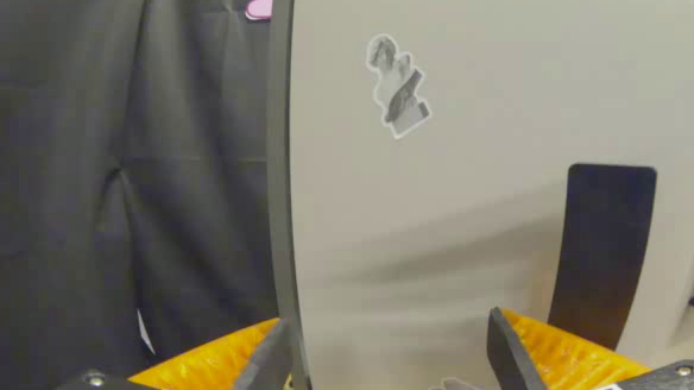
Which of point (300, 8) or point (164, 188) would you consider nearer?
point (300, 8)

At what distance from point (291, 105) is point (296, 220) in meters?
0.103

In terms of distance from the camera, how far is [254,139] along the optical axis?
90.1 cm

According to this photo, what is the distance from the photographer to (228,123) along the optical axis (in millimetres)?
904

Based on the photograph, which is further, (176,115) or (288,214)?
(176,115)

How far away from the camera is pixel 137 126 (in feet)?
3.035

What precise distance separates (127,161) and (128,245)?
0.860ft

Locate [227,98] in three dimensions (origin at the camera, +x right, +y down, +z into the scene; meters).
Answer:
(-0.308, -0.266, 0.899)

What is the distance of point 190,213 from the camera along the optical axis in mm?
937

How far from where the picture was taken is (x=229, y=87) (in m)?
0.896

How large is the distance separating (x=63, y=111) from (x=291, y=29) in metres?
0.806

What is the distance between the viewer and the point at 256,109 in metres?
0.892

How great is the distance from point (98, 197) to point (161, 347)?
55.6 centimetres

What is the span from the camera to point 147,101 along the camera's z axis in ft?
3.011

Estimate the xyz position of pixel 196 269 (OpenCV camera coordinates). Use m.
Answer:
(-0.406, 0.240, 0.960)

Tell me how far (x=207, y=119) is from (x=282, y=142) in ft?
2.301

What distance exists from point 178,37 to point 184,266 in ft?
2.340

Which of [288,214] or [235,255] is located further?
[235,255]

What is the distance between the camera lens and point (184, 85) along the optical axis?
90.7 cm

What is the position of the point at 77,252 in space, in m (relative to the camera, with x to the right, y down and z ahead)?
(-0.678, 0.200, 0.774)

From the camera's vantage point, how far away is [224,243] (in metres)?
0.943
